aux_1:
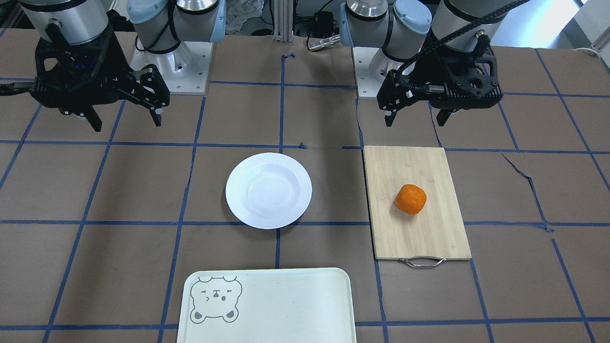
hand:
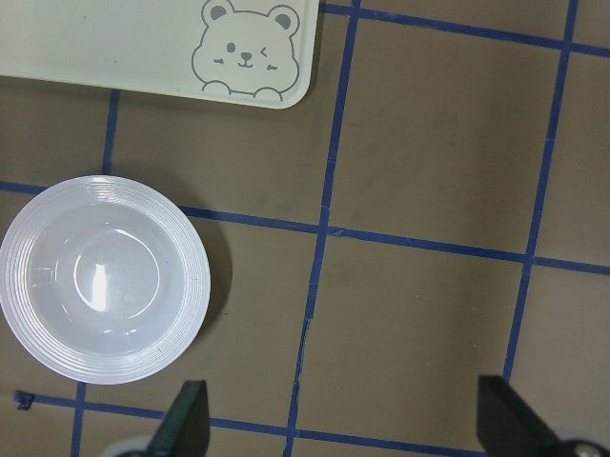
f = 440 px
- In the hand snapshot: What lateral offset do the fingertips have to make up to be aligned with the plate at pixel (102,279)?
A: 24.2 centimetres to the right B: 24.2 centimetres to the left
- B
